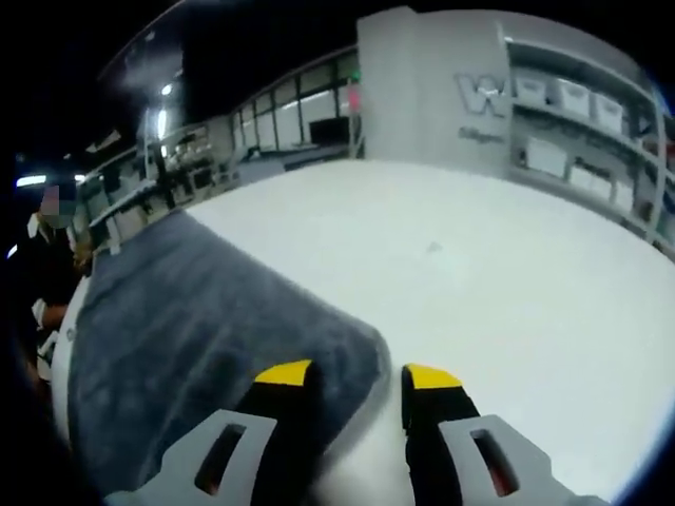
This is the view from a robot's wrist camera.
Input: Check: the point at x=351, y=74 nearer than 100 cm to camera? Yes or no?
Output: No.
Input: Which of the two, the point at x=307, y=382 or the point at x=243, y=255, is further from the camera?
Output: The point at x=243, y=255.
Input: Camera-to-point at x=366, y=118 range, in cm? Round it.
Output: 228 cm.
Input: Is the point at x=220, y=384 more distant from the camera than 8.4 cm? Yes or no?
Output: Yes.
